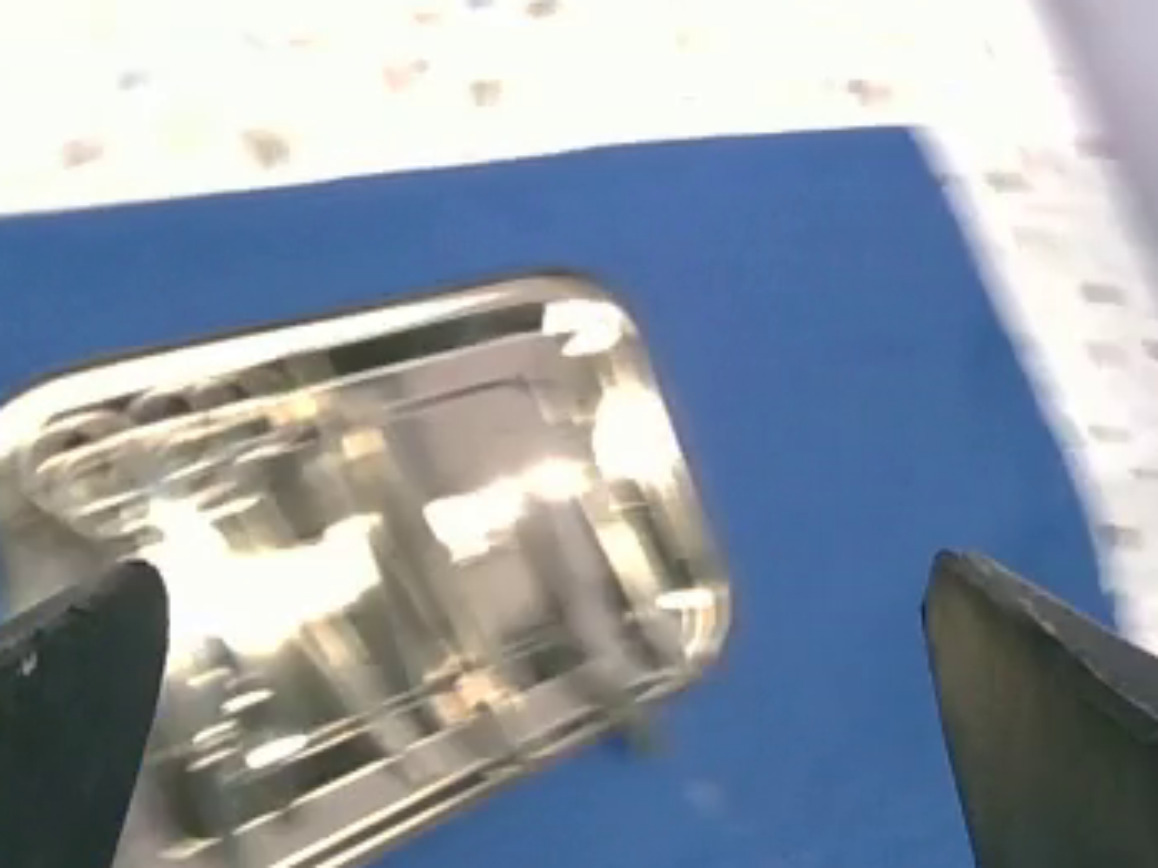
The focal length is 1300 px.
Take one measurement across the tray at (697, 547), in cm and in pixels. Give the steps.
Physical size: about 15.8 cm
Opposite edges: (266, 331), (445, 814)
Size in the image = sqrt((445 - 266)^2 + (814 - 331)^2) = 515 px
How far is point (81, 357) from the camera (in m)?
0.373
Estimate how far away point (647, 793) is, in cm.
43.9
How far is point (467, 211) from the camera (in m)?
0.467
